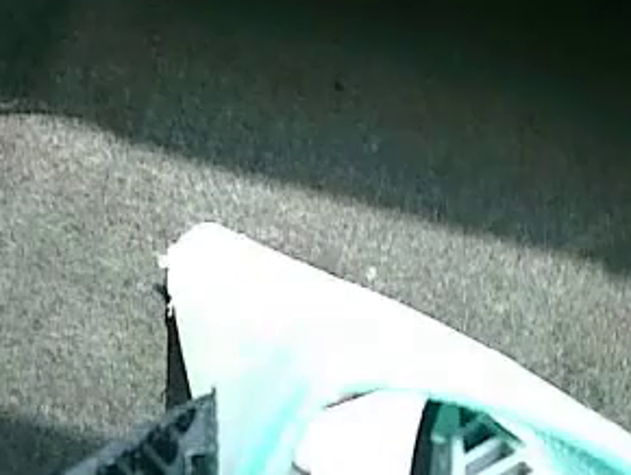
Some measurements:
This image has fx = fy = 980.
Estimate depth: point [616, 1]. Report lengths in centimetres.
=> approximately 36.5 centimetres
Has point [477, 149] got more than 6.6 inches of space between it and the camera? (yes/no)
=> yes
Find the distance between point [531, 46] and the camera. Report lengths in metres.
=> approximately 0.358 metres
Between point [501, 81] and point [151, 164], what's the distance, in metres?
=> approximately 0.127 metres
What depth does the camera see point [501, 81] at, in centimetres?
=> approximately 35.4 centimetres
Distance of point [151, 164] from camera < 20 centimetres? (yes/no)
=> no
